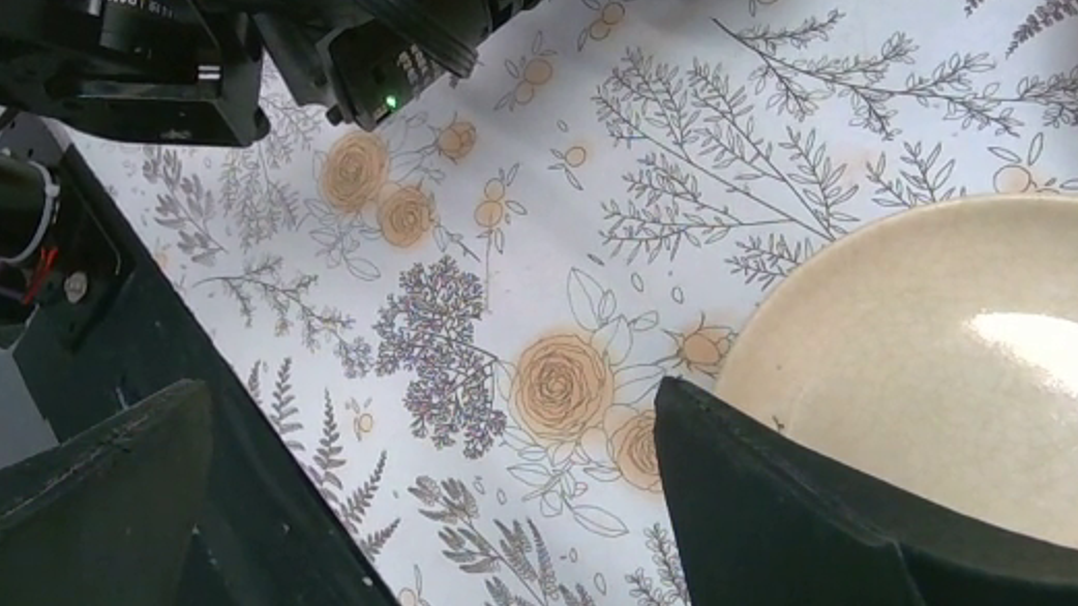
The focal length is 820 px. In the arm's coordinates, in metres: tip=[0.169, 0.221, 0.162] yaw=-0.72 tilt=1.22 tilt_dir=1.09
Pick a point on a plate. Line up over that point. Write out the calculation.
Plate: pixel (927, 354)
Where the gripper would land: (689, 452)
Gap right in the picture ≈ 0.073 m
Gap up in the picture ≈ 0.024 m
Picture right, in the arm's axes = (cos(yaw), sin(yaw)) = (cos(-0.72), sin(-0.72)) = (0.752, -0.659)
Picture up, in the arm's axes = (-sin(yaw), cos(yaw)) = (0.659, 0.752)
Move = gap right * picture right + gap up * picture up = 0.073 * (0.752, -0.659) + 0.024 * (0.659, 0.752) = (0.071, -0.030) m
Target = tip + move = (0.169, 0.221) + (0.071, -0.030) = (0.240, 0.191) m
Distance to move = sqrt(0.071^2 + (-0.030)^2) = 0.077 m
Lined up before moving (within 0.02 m)? 0.077 >= 0.02, so no
